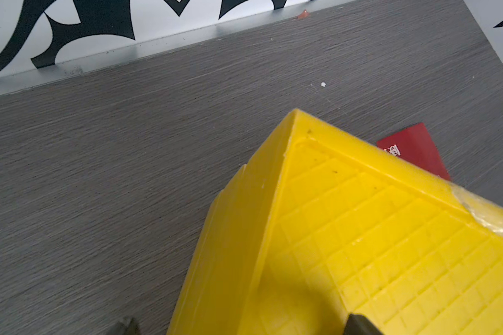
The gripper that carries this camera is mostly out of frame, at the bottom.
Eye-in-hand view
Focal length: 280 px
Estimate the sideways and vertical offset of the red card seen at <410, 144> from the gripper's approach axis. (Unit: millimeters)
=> Go 259 millimeters right and 61 millimeters down.
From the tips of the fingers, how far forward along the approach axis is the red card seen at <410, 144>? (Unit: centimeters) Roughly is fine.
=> 33 centimeters more.
